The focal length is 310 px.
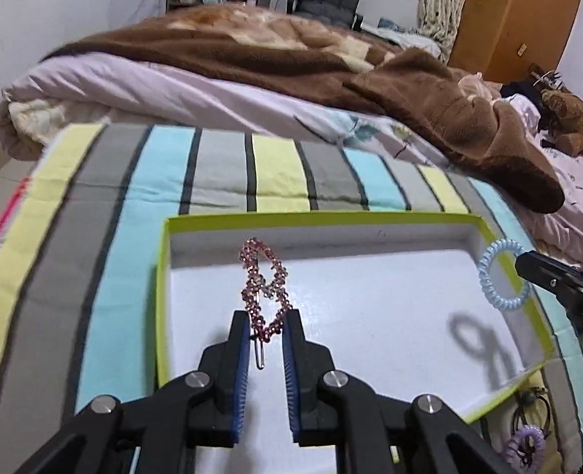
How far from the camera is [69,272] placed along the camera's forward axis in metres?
0.16

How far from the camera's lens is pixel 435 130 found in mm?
554

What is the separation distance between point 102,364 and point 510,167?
619 millimetres

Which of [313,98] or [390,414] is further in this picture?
[313,98]

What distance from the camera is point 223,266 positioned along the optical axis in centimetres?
19.2

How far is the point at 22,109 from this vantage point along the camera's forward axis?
349 mm

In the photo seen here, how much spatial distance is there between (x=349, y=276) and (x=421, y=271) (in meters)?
0.07

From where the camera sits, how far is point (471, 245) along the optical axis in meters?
0.27

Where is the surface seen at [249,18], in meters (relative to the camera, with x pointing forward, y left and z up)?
(0.951, 0.138, 0.830)

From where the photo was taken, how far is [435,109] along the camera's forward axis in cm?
56.3

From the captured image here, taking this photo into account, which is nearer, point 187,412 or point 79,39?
point 187,412

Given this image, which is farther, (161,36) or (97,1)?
(97,1)

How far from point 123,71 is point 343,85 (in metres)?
0.41

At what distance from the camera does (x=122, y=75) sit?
0.40 m

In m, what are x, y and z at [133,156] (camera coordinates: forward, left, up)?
(0.241, 0.139, 0.073)

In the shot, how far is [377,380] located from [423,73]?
71.6 cm

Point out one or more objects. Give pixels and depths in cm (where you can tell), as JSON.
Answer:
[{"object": "purple spiral tie", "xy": [527, 445]}, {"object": "black hair band", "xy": [528, 402]}, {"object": "brown blanket", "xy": [268, 44]}, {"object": "shallow green box", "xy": [163, 276], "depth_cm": 15.1}, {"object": "pink beaded hair clip", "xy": [261, 285], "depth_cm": 14.2}]

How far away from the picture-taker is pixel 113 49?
42.4cm
